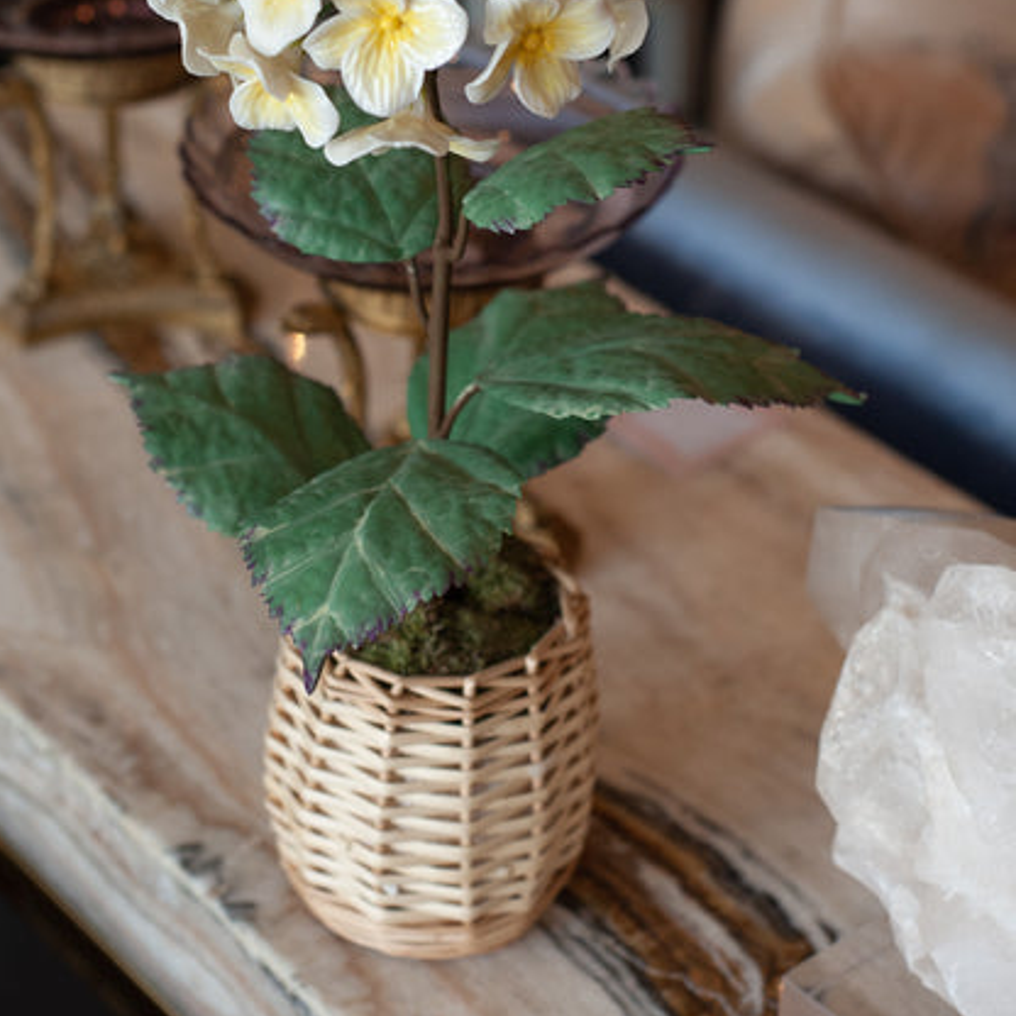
The breadth of the woven wicker pot is about 93 mm.
In this image, the depth of the glass compote dish seen at (x=67, y=50) is roughly 1009 mm.
When the brass pedestal stand seen at (x=111, y=230) is compared to the purple glass bowl seen at (x=484, y=250), the one with the greater longest dimension is the purple glass bowl.
In the comparison between the brass pedestal stand seen at (x=111, y=230) and the purple glass bowl seen at (x=484, y=250), the closer to the camera is the purple glass bowl.
